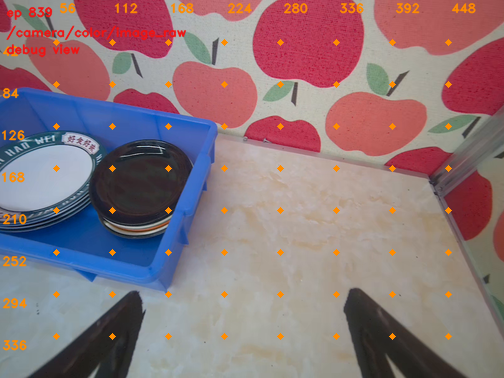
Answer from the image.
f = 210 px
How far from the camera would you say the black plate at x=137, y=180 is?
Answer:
33.1 cm
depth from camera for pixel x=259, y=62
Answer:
39.5 cm
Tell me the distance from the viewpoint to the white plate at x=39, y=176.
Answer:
32.7 cm
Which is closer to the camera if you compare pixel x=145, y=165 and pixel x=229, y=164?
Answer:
Pixel x=145, y=165
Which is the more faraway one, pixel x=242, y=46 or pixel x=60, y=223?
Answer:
Pixel x=242, y=46
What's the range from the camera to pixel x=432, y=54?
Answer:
34.6 cm
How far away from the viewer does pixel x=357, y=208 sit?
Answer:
39.6 cm
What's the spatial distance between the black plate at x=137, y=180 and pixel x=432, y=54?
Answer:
51.3 cm
